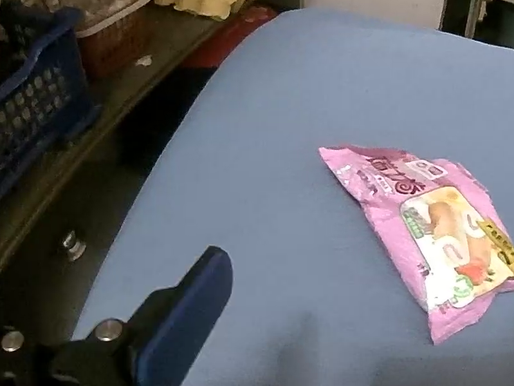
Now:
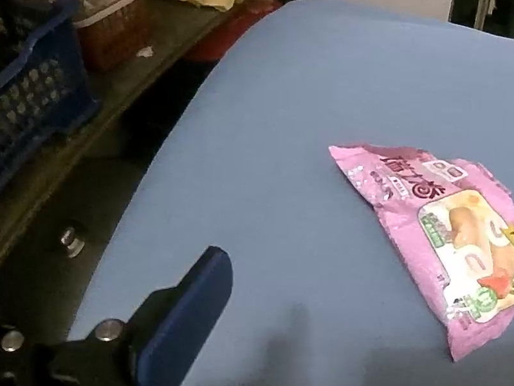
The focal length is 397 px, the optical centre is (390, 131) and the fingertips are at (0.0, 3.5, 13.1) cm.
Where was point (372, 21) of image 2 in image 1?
[362, 29]
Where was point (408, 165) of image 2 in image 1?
[391, 165]
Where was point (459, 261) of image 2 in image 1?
[438, 251]
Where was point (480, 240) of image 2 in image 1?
[457, 232]
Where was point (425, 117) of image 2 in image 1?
[410, 120]
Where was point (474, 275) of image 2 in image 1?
[451, 264]
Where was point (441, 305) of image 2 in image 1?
[421, 292]
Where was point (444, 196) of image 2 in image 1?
[424, 192]
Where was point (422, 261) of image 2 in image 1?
[403, 252]
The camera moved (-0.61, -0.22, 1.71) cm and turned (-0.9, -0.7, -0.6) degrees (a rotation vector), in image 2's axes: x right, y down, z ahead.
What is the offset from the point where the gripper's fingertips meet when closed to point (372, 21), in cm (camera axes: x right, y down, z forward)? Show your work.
In image 1: (362, 29)
Lens distortion: small
Without the rotation = (362, 29) rotated by (0.9, 0.7, 0.6) degrees = (368, 22)
Shift in x = 368 − 372 = -4 px, too small to triangulate
Estimated depth ≈ 33.9 cm
Right of the camera ≈ -1.6 cm
Down from the camera ≈ -9.6 cm
Offset = (right, down, depth) − fingertips = (-1.6, -9.6, 33.9) − (0.0, 3.5, 13.1) = (-1.6, -13.1, 20.8) cm
Would closing now pinch that exact spot? no
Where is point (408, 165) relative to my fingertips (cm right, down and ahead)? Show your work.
In image 1: (391, 165)
Lens distortion: small
Without the rotation = (391, 165) rotated by (0.9, 0.7, 0.6) degrees = (396, 159)
Shift in x = 396 − 408 = -12 px
Pixels from centre = 396 − 390 = 6 px
Depth = (focal length × move right − pixels from centre × move ahead) / shift = (397 × (-0.61) − 6 × 1.71) / (-12) = (-242.17 − 10.26) / (-12) = -252.43 / (-12) = 21.0 cm
Right of the camera = (x − centre x) × depth / focal length = (408 − 390) × 21.0 / 397 = 1.0 cm
Down from the camera = (y − centre y) × depth / focal length = (165 − 131) × 21.0 / 397 = 1.8 cm
Offset = (right, down, depth) − fingertips = (1.0, 1.8, 21.0) − (0.0, 3.5, 13.1) = (1.0, -1.7, 7.9) cm
Would closing now pinch that exact spot? no
